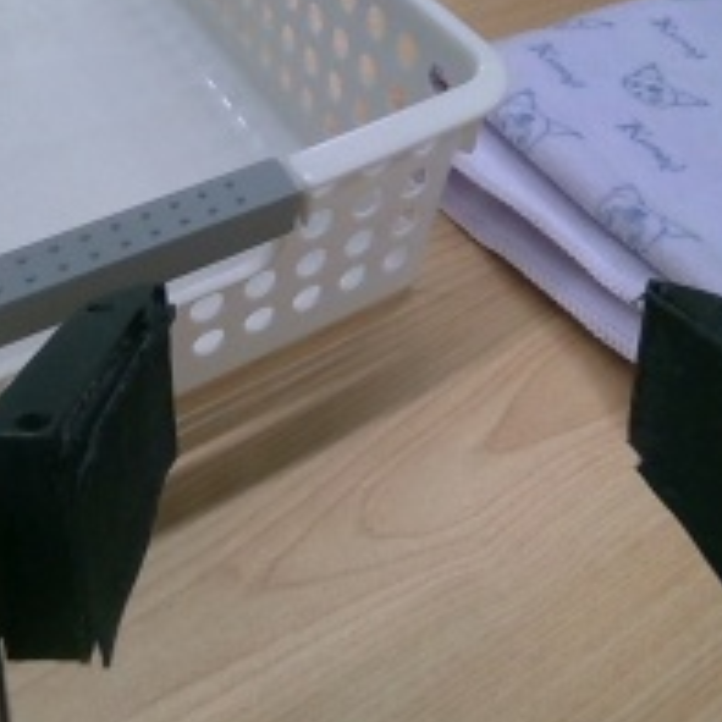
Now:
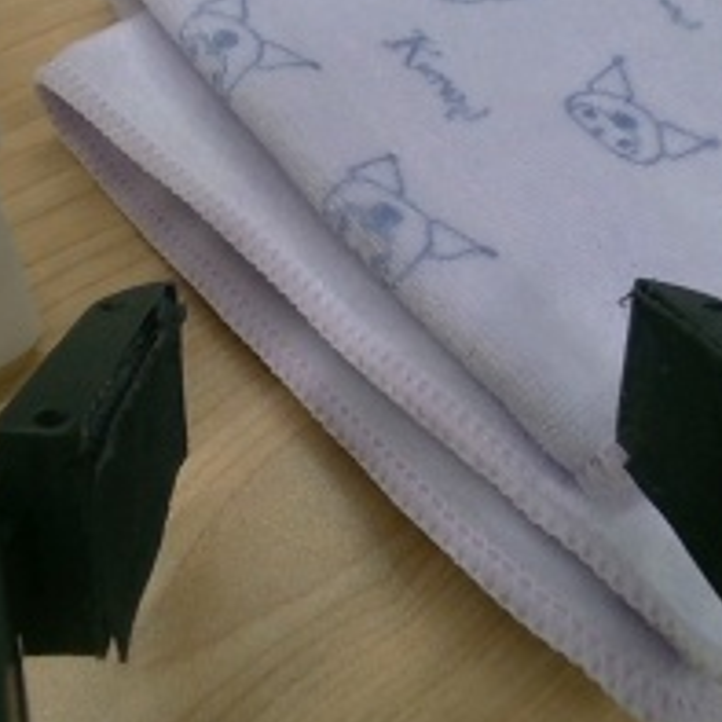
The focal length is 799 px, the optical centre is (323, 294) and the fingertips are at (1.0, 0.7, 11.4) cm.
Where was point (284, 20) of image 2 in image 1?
[556, 109]
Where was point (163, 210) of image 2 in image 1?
[481, 215]
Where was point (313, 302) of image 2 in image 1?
[590, 261]
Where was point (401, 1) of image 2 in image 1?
[622, 103]
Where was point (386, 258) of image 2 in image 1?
[639, 235]
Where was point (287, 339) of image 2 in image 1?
[568, 285]
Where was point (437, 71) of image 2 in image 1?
[651, 143]
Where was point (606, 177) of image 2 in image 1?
out of view
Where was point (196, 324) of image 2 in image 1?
[499, 282]
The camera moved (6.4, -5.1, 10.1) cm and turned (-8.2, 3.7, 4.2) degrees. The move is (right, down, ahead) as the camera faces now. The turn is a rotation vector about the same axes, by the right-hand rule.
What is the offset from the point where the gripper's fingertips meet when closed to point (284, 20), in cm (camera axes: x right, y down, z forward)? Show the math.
Same point in image 1: (556, 109)
Lens distortion: small
Corrected for the turn = (556, 109) rotated by (8.2, -3.7, -4.2) degrees = (492, -28)
Disparity in x = 492 − 284 = 208 px
Pixels from centre = 492 − 323 = 169 px
Depth = (focal length × move right − pixels from centre × move ahead) / disparity = (799 × 6.4 − 169 × 10.1) / 208 = (5113.6 − 1706.9) / 208 = 3406.7 / 208 = 16.4 cm
Right of the camera = (x − centre x) × depth / focal length = (284 − 323) × 16.4 / 799 = -0.8 cm
Down from the camera = (y − centre y) × depth / focal length = (20 − 294) × 16.4 / 799 = -5.6 cm
Offset = (right, down, depth) − fingertips = (-0.8, -5.6, 16.4) − (1.0, 0.7, 11.4) = (-1.8, -6.3, 5.0) cm
Would closing now pinch that exact spot? no
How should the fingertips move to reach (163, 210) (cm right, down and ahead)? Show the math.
Same point in image 1: (481, 215)
Lens distortion: small
Corrected for the turn = (481, 215) rotated by (8.2, -3.7, -4.2) degrees = (421, 89)
Disparity in x = 421 − 163 = 258 px
Pixels from centre = 421 − 323 = 98 px
Depth = (focal length × move right − pixels from centre × move ahead) / disparity = (799 × 6.4 − 98 × 10.1) / 258 = (5113.6 − 989.8) / 258 = 4123.8 / 258 = 16.0 cm
Right of the camera = (x − centre x) × depth / focal length = (163 − 323) × 16.0 / 799 = -3.2 cm
Down from the camera = (y − centre y) × depth / focal length = (210 − 294) × 16.0 / 799 = -1.7 cm
Offset = (right, down, depth) − fingertips = (-3.2, -1.7, 16.0) − (1.0, 0.7, 11.4) = (-4.2, -2.4, 4.6) cm
Would closing now pinch that exact spot? no
